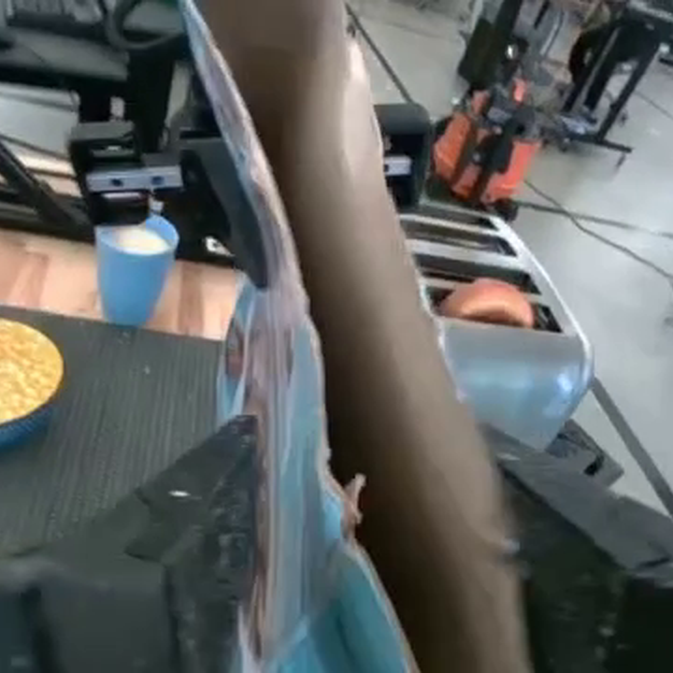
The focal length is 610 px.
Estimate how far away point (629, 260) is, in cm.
350.8
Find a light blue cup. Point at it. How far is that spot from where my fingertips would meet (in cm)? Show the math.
Where the fingertips would meet: pixel (361, 443), depth ≈ 10.9 cm
Light blue cup: pixel (131, 272), depth ≈ 59.7 cm
Ahead = object depth − fingertip depth = 59.7 − 10.9 = 48.8 cm
Right of the fingertips ≈ -18.0 cm
Down from the fingertips ≈ -8.6 cm
Total distance = √(ahead² + right² + down²) = √(48.8² + (-18.0)² + (-8.6)²) = 52.7 cm
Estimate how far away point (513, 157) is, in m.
3.201
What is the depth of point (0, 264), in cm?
66.8
